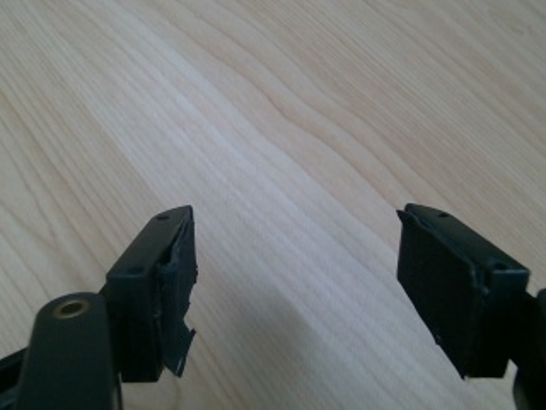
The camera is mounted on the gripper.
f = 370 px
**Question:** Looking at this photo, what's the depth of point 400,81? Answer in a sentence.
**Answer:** The z-distance from the camera to point 400,81 is 20.2 cm.

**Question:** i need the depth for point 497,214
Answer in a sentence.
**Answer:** The photo places point 497,214 at a depth of 17.8 cm.

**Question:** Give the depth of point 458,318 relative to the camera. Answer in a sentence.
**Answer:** Along the camera's viewing axis, point 458,318 is 7.5 cm out.

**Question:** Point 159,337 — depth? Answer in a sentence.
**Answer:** Seen from the camera, point 159,337 lies at a depth of 6.9 cm.

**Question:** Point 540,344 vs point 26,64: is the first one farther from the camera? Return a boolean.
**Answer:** False

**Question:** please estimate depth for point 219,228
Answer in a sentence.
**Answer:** From where the picture was taken, point 219,228 is about 14.1 cm away.

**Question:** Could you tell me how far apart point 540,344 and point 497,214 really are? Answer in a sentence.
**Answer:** The 3D distance between point 540,344 and point 497,214 comes to 13.4 cm.

